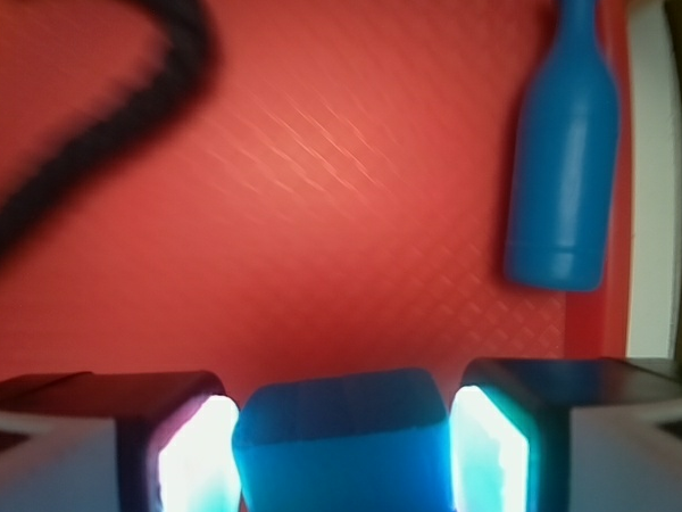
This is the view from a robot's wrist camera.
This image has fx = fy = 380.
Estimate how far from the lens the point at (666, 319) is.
Along the camera's viewing axis, the point at (666, 319) is 174 mm out.

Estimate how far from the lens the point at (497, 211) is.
Along the camera's viewing axis, the point at (497, 211) is 157 mm out.

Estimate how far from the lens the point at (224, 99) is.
Along the camera's viewing axis, the point at (224, 99) is 138 mm out.

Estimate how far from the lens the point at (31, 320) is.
Along the camera's viewing axis, the point at (31, 320) is 138 mm out.

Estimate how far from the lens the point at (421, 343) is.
Along the camera's viewing axis, the point at (421, 343) is 160 mm out.

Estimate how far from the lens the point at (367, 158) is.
Along the camera's viewing axis, the point at (367, 158) is 148 mm out.

